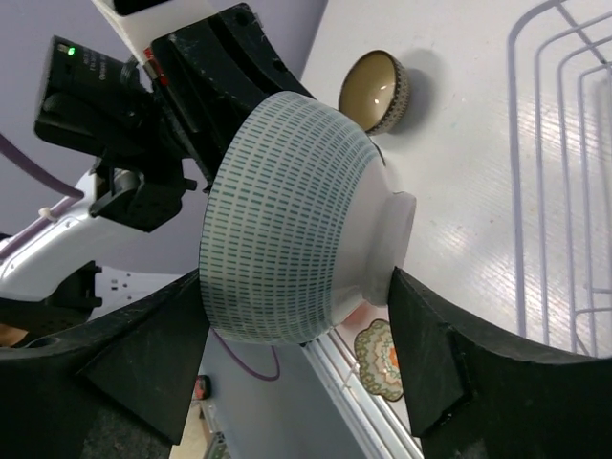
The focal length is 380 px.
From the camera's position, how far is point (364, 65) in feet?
1.708

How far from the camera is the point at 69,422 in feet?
0.211

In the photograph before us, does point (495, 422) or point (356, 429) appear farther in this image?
point (356, 429)

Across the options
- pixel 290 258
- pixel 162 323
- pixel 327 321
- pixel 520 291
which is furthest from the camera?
pixel 520 291

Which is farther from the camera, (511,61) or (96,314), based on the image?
(96,314)

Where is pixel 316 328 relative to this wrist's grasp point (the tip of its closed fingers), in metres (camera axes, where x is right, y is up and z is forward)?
(0.006, -0.020, -0.005)

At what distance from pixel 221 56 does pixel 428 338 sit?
172 millimetres

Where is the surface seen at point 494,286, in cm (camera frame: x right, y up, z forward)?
(19.4, -6.3, 40.0)

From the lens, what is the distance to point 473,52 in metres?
0.441

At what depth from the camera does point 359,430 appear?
21.53 inches

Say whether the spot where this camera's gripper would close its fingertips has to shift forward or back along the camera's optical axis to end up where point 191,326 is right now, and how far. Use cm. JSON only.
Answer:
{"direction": "back", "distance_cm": 2.7}

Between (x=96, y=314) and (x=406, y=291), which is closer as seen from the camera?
(x=406, y=291)

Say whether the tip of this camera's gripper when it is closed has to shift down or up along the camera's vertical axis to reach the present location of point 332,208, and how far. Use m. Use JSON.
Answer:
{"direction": "up", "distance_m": 0.025}

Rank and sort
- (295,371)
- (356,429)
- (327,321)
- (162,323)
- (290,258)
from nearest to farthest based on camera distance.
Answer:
(162,323)
(290,258)
(327,321)
(356,429)
(295,371)

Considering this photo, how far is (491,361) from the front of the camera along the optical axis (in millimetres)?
63

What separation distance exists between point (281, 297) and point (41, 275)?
1.227 feet

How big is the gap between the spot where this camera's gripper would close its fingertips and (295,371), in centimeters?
59.8

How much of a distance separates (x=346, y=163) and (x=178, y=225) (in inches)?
31.70

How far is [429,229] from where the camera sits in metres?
0.475

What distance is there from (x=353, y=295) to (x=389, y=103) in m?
0.383

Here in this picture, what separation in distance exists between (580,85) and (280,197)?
364mm

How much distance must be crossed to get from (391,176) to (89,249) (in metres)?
0.383

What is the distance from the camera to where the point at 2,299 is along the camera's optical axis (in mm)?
392

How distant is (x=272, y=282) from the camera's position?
0.124 meters

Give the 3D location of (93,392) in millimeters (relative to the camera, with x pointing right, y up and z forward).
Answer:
(-41, -31, 69)

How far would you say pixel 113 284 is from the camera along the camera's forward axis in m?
0.510

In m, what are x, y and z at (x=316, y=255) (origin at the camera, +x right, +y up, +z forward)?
(0.001, -0.009, 0.126)
